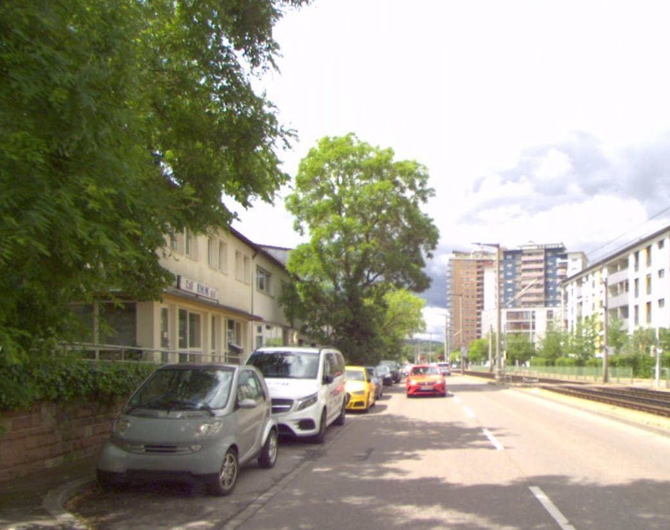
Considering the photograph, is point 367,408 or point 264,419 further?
point 367,408

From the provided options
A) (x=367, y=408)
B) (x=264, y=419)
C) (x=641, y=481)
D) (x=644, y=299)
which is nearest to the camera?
(x=641, y=481)

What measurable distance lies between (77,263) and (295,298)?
30530 millimetres

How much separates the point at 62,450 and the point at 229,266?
17.3 metres

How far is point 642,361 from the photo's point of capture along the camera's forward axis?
146ft

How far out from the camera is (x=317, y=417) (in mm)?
10781

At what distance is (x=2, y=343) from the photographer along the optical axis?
13.5 feet

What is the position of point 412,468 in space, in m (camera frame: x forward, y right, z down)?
(8.76, 1.25, 3.16)

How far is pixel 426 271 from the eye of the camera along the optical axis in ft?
110

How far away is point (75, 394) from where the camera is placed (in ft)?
27.1

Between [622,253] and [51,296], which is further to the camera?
[622,253]

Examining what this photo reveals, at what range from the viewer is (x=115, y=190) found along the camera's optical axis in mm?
3439

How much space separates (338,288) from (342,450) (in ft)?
75.5

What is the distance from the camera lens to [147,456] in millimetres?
6688

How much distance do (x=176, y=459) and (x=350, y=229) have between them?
23390 millimetres

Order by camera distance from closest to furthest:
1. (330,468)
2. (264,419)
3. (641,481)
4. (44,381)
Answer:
(44,381)
(641,481)
(264,419)
(330,468)

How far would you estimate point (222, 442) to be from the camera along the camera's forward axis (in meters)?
6.96

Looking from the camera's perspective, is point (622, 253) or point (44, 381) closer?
point (44, 381)

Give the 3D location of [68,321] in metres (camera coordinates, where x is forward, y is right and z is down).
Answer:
(3.98, -1.61, 0.38)

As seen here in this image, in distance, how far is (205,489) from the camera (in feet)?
21.3

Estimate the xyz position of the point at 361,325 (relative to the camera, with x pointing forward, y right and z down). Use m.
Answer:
(33.63, 1.78, 3.48)

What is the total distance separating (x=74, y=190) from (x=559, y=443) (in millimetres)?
10038

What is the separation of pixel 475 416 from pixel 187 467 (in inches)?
454
